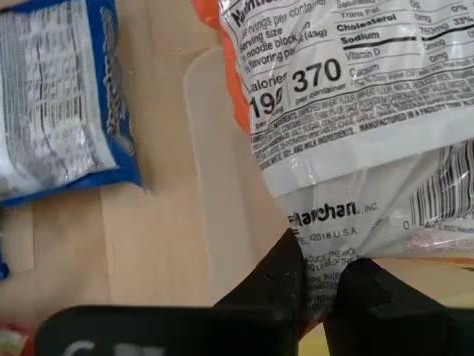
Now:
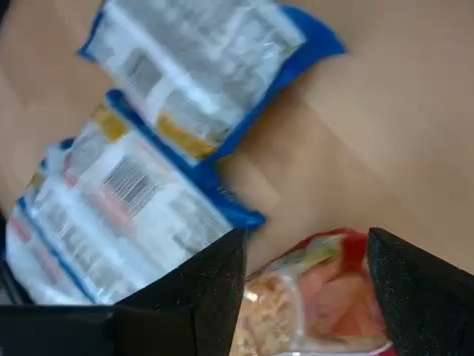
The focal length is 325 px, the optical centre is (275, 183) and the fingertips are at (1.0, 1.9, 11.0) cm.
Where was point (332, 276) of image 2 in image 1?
out of view
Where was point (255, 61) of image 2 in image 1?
[68, 159]
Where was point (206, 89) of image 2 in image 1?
[12, 154]
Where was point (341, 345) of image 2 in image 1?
out of view
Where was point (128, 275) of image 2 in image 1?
out of view
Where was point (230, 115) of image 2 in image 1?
[25, 183]
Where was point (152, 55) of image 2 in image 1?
out of view
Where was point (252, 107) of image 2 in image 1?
[51, 187]
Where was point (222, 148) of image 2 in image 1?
[4, 202]
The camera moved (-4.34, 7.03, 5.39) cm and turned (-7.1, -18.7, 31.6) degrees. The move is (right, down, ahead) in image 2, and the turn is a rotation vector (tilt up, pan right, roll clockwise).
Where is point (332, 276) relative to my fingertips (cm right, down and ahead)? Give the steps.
Same point in image 1: out of view, so can't triangulate
Estimated depth ≈ 14.0 cm
Right of the camera = (x − centre x) × depth / focal length = (332 − 275) × 14.0 / 325 = 2.5 cm
Down from the camera = (y − centre y) × depth / focal length = (276 − 183) × 14.0 / 325 = 4.0 cm
Offset = (right, down, depth) − fingertips = (2.5, 4.0, 14.0) − (1.0, 1.9, 11.0) = (1.5, 2.1, 3.0) cm
Would closing now pinch that exact spot? no
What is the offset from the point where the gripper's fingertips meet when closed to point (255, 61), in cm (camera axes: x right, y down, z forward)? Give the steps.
Same point in image 1: (68, 159)
Lens distortion: small
Corrected for the turn = (68, 159) rotated by (7.1, 18.7, -31.6) degrees = (196, 197)
Parallax in y = 197 − 61 = 136 px
Pixels from centre = 197 − 183 = 14 px
Depth = (focal length × move down − pixels from centre × move ahead) / parallax = (325 × 7.03 − 14 × 5.39) / 136 = (2284.75 − 75.46) / 136 = 2209.29 / 136 = 16.2 cm
Right of the camera = (x − centre x) × depth / focal length = (255 − 275) × 16.2 / 325 = -1.0 cm
Down from the camera = (y − centre y) × depth / focal length = (61 − 183) × 16.2 / 325 = -6.1 cm
Offset = (right, down, depth) − fingertips = (-1.0, -6.1, 16.2) − (1.0, 1.9, 11.0) = (-2.0, -8.0, 5.2) cm
Would closing now pinch that exact spot? no
